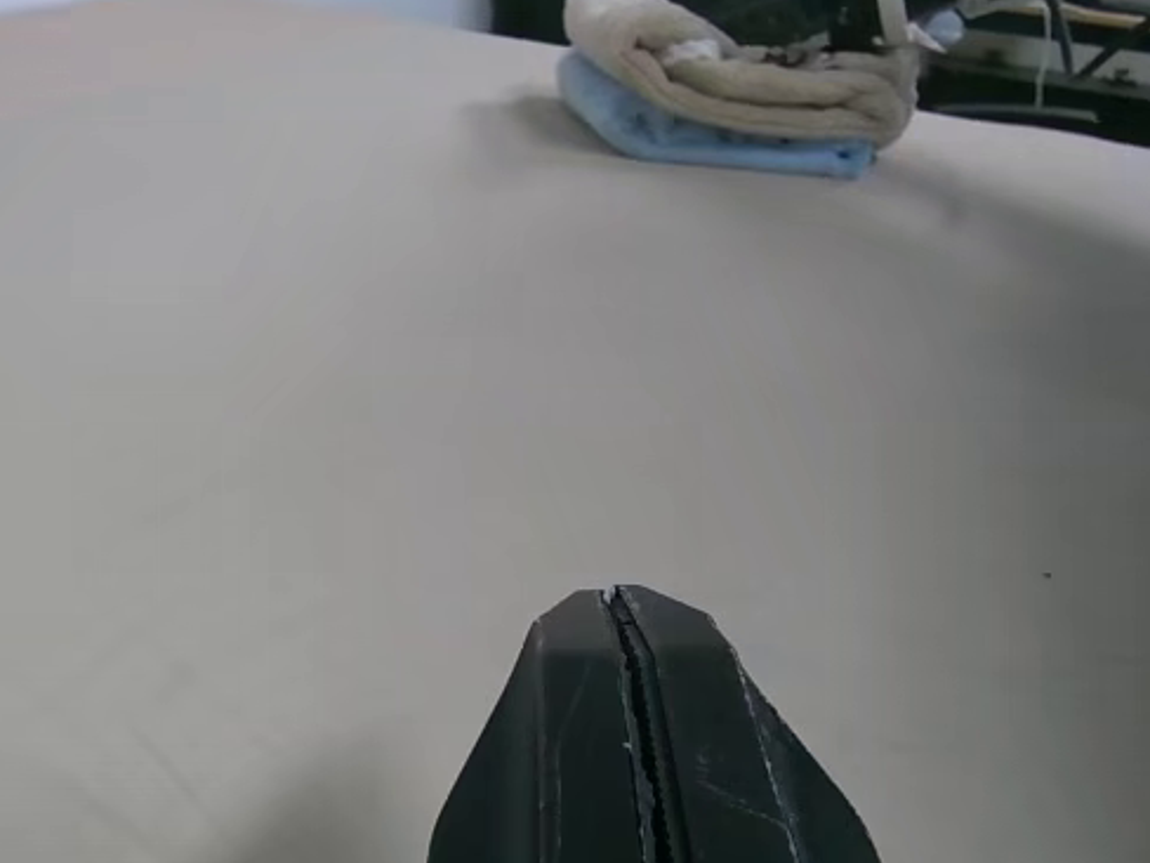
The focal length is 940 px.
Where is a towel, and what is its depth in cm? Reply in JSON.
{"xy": [630, 123], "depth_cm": 45.7}
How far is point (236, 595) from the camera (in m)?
0.176
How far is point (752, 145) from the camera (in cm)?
46.6
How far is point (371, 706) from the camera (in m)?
0.153
